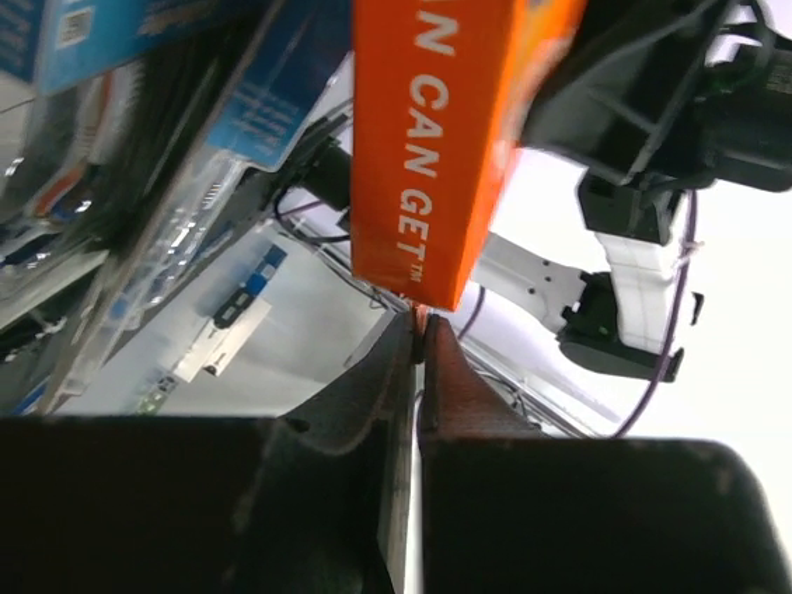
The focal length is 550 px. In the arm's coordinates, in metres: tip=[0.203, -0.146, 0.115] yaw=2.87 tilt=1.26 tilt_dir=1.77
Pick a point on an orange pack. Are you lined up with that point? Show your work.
Orange pack: pixel (468, 6)
Where the gripper would land if lowered straight down: (70, 89)
Gap right in the image ≈ 0.066 m
Gap up in the image ≈ 0.043 m
Image right, in the arm's axes = (cos(yaw), sin(yaw)) = (cos(2.87), sin(2.87)) = (-0.963, 0.268)
Image up, in the arm's axes = (-sin(yaw), cos(yaw)) = (-0.268, -0.963)
Move = gap right × image right + gap up × image up = 0.066 × (-0.963, 0.268) + 0.043 × (-0.268, -0.963) = (-0.075, -0.024) m
Goal = tip + move = (0.203, -0.146) + (-0.075, -0.024) = (0.128, -0.170) m
Distance to move = √((-0.075)² + (-0.024)²) = 0.079 m
Lined up (within 0.02 m)? 0.079 ≥ 0.02, so no
